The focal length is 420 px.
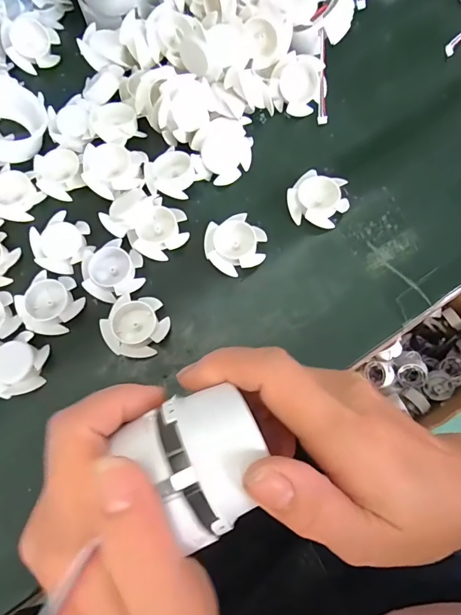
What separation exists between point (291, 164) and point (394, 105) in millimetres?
95

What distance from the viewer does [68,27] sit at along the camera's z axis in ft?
1.134

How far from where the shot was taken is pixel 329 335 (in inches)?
10.62

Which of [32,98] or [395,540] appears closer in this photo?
[395,540]

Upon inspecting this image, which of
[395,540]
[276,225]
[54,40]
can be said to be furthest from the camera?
[54,40]

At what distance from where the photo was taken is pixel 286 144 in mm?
313

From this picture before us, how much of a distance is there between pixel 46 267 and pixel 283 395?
19.7 centimetres

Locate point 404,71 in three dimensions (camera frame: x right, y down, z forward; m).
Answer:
(0.137, -0.184, 0.325)

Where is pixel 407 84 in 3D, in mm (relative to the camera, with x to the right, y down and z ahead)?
(137, -173, 322)

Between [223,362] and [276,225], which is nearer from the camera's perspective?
[223,362]

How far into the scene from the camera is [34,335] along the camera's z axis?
0.262 metres

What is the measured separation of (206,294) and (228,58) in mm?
166

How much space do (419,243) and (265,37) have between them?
18.5 cm

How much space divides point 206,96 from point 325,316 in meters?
0.173

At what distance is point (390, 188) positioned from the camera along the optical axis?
0.293 metres

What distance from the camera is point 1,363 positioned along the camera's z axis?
10.12 inches

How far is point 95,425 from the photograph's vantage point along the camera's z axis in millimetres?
144

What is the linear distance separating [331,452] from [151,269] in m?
0.181

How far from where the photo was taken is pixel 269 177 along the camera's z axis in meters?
0.303

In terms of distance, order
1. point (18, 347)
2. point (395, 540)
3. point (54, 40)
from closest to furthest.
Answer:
point (395, 540), point (18, 347), point (54, 40)

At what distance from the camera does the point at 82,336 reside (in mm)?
275

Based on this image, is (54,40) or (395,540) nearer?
(395,540)

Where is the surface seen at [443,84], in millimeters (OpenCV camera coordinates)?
(163, -171, 319)
